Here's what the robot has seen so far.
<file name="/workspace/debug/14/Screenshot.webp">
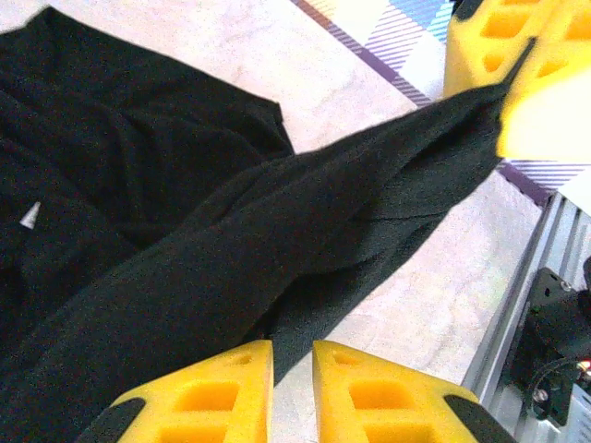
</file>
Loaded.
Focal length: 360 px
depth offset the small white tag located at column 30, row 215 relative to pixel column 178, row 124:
-10.9cm
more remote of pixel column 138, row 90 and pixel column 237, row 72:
pixel column 237, row 72
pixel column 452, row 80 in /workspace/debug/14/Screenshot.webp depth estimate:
10.3cm
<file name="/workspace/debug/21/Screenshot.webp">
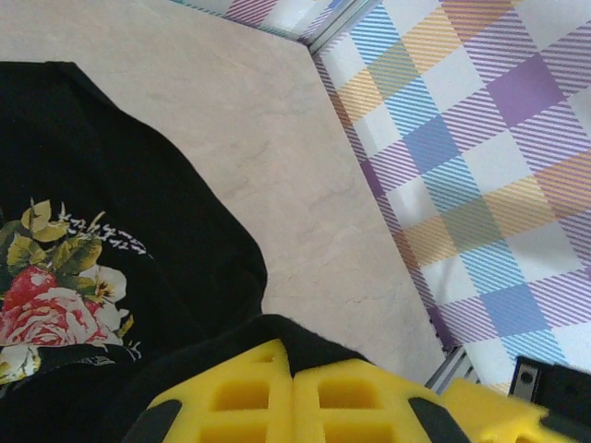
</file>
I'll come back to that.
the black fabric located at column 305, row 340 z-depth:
8.5cm
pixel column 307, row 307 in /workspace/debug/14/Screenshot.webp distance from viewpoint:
10.7cm
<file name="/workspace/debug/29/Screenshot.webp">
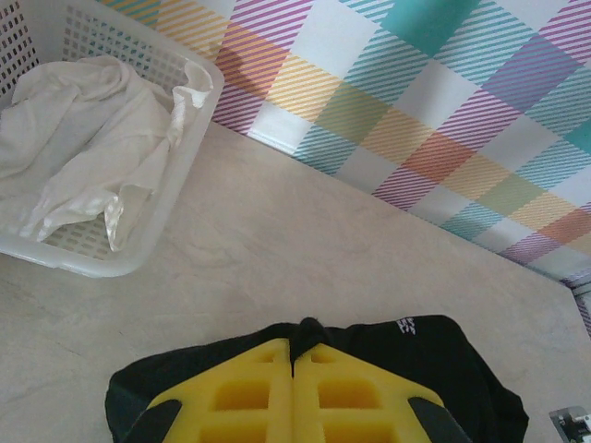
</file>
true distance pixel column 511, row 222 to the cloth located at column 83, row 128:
75.7cm
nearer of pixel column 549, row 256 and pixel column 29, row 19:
pixel column 29, row 19
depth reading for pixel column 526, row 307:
71.9cm
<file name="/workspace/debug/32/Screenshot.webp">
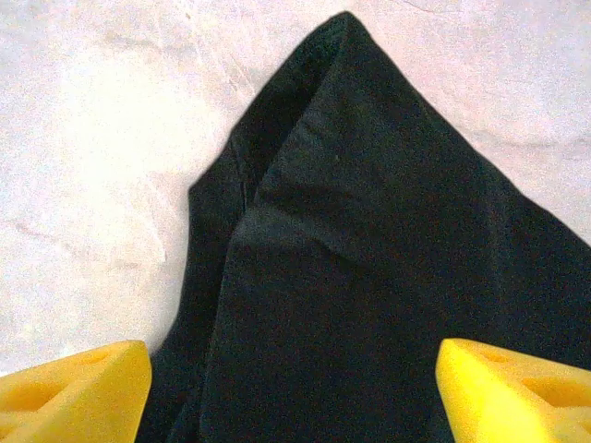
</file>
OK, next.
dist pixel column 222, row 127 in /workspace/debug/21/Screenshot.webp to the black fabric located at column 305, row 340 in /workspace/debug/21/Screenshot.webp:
47.1cm
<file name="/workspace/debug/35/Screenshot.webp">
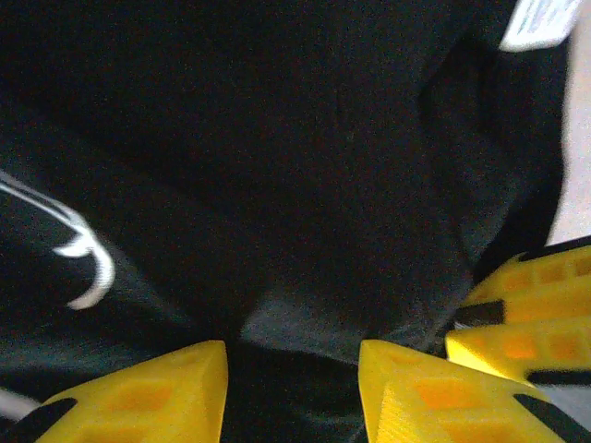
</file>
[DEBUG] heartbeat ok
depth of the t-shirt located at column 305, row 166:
9.4cm
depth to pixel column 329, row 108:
9.3cm
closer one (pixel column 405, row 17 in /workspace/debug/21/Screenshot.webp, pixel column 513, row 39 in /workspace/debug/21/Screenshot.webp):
pixel column 513, row 39 in /workspace/debug/21/Screenshot.webp
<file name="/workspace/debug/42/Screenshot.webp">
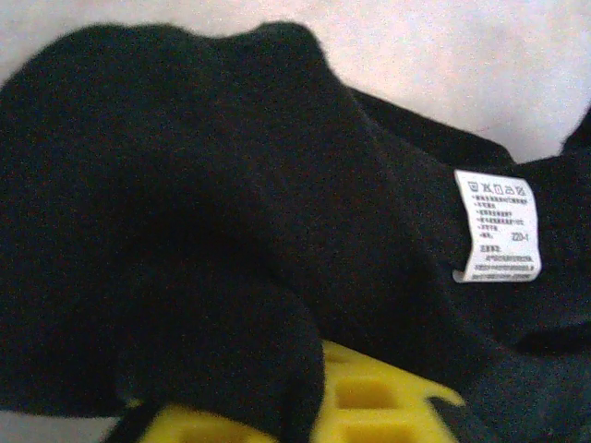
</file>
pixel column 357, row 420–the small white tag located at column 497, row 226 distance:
5.5cm
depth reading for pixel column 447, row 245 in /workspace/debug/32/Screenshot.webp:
18.5cm
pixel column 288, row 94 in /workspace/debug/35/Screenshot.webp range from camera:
8.8cm
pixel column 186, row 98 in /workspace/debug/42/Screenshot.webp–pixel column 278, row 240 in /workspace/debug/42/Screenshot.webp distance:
2.9cm
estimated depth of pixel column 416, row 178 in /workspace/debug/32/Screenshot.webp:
17.2cm
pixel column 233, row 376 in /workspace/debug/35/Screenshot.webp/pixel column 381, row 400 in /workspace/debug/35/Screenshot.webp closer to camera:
pixel column 381, row 400 in /workspace/debug/35/Screenshot.webp
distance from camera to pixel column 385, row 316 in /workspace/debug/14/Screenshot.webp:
36.0cm
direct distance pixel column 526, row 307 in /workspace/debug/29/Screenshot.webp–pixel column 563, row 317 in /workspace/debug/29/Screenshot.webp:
12.0cm
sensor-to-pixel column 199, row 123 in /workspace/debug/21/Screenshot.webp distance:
48.8cm
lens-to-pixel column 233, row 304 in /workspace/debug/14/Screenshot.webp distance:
9.4cm
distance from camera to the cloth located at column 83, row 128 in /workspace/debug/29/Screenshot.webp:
39.3cm
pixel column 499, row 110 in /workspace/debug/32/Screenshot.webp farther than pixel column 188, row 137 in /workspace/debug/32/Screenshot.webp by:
5.9cm
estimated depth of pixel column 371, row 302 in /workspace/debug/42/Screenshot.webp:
7.3cm
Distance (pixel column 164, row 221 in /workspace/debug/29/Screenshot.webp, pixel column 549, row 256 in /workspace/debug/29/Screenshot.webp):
83.6cm
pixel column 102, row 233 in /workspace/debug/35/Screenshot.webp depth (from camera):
7.7cm
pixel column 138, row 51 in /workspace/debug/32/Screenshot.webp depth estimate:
14.3cm
